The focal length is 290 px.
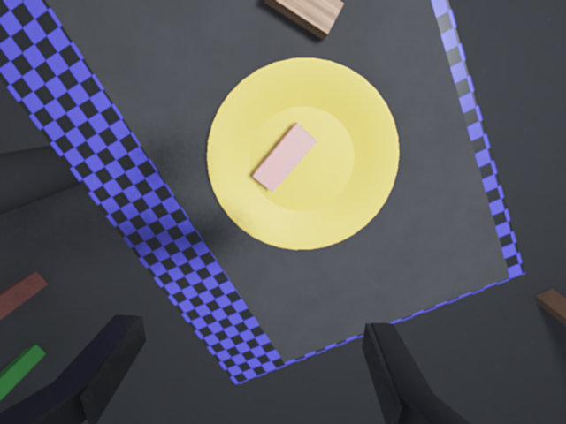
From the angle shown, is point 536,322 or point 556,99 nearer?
point 556,99

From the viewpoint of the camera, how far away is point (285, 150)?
1.175 feet

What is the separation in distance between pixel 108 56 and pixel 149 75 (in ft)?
0.171

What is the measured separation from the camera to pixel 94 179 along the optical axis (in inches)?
16.11

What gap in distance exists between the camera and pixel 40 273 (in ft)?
4.512

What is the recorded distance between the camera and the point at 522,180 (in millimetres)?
1202

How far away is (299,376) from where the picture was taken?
158.0 cm

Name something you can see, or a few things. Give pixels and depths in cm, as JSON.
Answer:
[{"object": "block", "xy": [284, 157], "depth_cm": 36.1}, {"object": "plate", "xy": [327, 171], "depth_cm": 39.8}]

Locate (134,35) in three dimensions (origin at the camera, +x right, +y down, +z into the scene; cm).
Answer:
(-17.6, -21.0, 34.8)

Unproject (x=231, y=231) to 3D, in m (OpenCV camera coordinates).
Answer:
(-0.077, 0.029, 0.434)

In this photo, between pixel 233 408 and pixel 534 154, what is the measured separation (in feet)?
6.329

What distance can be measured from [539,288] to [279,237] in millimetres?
1580

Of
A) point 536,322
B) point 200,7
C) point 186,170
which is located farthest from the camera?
point 536,322

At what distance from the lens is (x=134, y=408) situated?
65.93 inches

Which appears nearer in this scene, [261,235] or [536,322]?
[261,235]

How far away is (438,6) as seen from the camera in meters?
0.336

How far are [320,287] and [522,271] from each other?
311 mm

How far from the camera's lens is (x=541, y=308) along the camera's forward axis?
1.415 meters
